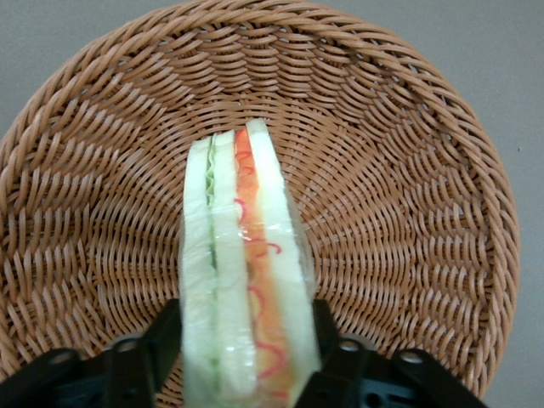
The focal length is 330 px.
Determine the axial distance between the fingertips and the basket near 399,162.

62 mm

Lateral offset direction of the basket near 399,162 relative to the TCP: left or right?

Right

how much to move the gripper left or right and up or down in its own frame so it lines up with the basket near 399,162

94 mm to the right, 73 mm up

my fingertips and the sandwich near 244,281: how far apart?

47 mm

